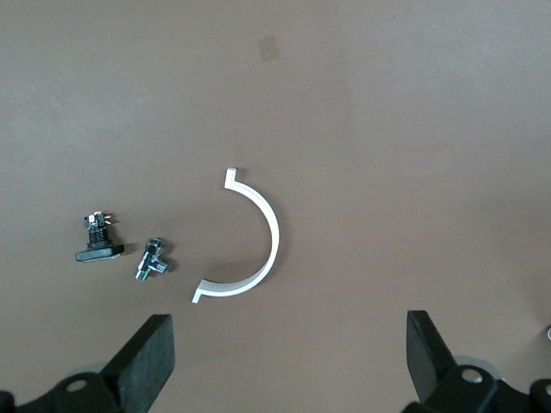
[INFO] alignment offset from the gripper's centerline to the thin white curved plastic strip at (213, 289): left by 0.134 m, down by 0.134 m
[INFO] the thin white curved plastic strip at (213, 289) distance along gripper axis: 0.373 m
